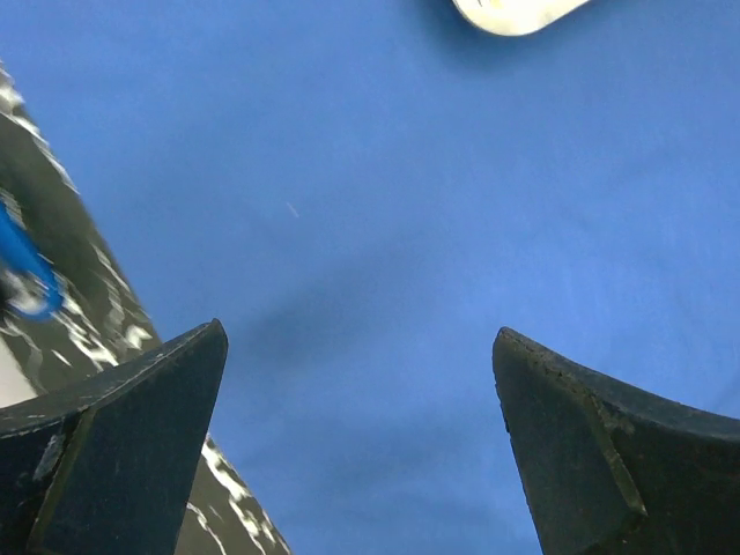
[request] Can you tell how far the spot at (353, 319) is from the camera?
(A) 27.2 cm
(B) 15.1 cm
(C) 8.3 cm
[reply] (A) 27.2 cm
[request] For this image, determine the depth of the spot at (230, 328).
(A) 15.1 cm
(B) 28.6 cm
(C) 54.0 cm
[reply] (B) 28.6 cm
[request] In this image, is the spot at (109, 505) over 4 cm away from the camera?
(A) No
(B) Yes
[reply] (B) Yes
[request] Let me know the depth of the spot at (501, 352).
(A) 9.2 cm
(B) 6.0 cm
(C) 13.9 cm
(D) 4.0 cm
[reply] (C) 13.9 cm
